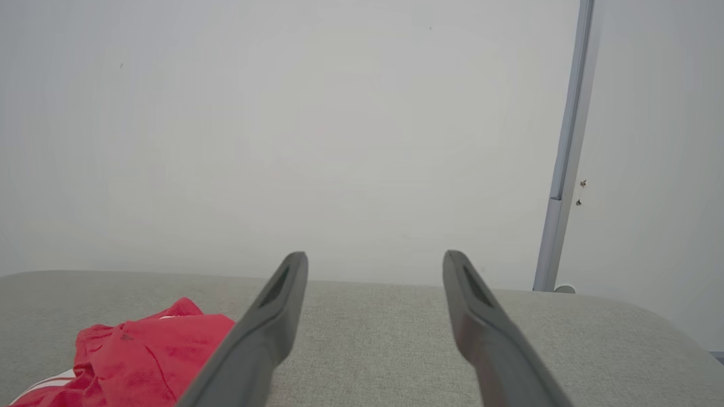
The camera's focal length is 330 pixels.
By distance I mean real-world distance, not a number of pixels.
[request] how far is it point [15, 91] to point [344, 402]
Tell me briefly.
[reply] About 818 mm.
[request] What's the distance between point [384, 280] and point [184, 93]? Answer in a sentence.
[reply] That's roughly 498 mm.
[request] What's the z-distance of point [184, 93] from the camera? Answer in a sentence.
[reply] The depth is 590 mm.
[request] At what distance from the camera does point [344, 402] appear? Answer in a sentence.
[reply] It's 286 mm away.
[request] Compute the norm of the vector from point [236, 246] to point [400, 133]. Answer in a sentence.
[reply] That's roughly 381 mm.
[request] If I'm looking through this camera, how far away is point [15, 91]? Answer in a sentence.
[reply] Its depth is about 617 mm.
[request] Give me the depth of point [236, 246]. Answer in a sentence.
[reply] The depth is 659 mm.
